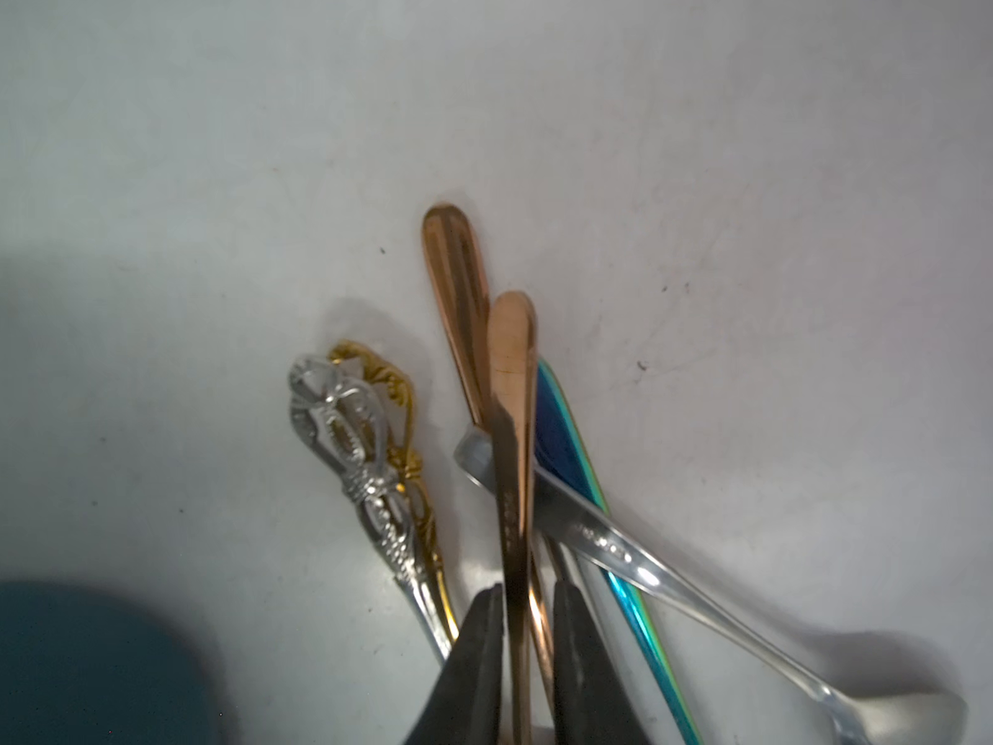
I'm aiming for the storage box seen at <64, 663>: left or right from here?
left
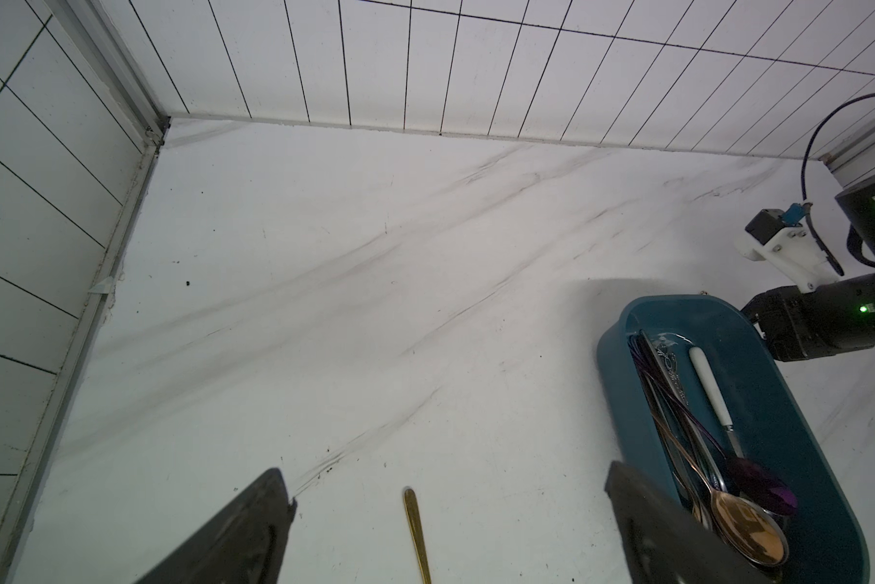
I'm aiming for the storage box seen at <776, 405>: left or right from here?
right
